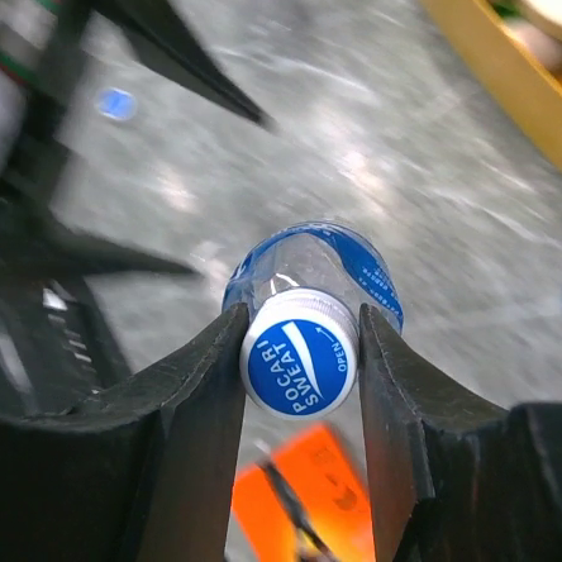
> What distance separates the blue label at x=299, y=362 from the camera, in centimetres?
Roughly 12.5 cm.
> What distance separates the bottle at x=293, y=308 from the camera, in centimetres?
Roughly 12.4 cm.
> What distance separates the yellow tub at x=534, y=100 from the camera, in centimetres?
Roughly 34.7 cm.
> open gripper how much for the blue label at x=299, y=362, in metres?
Roughly 0.025 m.
